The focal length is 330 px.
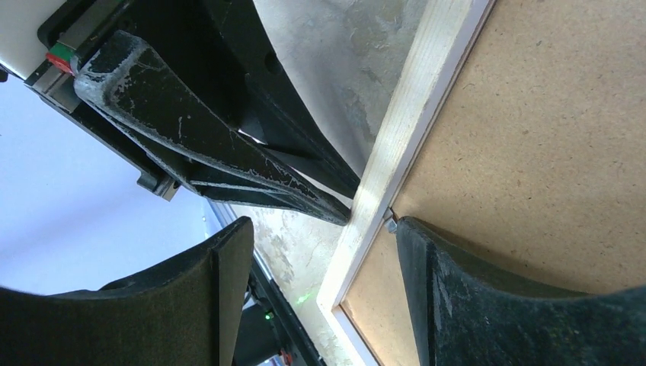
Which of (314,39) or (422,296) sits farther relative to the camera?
(314,39)

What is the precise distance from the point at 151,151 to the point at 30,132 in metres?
0.38

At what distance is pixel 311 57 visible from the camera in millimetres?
195

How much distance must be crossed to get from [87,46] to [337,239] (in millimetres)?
176

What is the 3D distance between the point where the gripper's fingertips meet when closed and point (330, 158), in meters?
0.03

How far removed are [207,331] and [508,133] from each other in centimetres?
10.7

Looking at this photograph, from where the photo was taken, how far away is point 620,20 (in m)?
0.07

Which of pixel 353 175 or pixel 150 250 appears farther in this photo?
pixel 150 250

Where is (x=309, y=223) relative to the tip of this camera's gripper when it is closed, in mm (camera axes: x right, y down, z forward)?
(-14, 12, 112)

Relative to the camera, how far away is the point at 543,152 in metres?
0.10

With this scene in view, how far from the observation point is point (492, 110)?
0.341ft

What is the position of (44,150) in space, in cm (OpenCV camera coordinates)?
(-34.6, -4.6, 39.7)

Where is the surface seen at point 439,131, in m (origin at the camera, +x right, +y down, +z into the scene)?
(0.041, -0.021, 0.123)

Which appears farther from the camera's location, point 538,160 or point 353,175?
point 353,175

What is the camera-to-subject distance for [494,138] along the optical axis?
0.350ft

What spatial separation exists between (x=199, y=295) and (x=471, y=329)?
0.07m

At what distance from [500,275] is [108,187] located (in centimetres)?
53.5

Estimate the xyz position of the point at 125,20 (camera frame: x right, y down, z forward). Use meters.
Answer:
(-0.060, -0.049, 0.095)

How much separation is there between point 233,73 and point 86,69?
0.173 ft

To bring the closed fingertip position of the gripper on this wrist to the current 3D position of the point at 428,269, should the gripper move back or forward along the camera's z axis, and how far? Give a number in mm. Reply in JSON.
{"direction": "back", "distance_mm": 45}

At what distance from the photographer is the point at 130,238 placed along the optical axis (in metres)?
0.56

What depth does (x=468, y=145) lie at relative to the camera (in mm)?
115

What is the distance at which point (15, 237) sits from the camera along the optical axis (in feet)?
1.45

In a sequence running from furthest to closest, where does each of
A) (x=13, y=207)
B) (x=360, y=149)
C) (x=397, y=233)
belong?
(x=13, y=207) → (x=360, y=149) → (x=397, y=233)

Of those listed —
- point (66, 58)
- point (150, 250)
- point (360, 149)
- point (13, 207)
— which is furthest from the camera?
point (150, 250)

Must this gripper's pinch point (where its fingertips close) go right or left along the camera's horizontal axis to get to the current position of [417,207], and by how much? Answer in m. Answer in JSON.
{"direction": "right", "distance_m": 0.040}

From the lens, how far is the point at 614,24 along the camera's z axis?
0.08 metres
